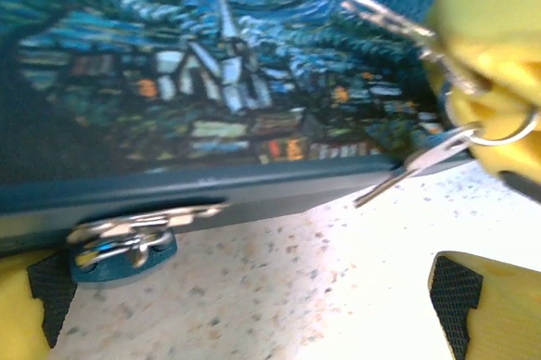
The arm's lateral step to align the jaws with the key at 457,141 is 37 millimetres right.
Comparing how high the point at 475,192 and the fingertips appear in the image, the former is higher.
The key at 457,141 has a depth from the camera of 64 millimetres.
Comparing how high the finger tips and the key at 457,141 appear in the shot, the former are lower.
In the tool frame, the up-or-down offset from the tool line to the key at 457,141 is 43 millimetres up.
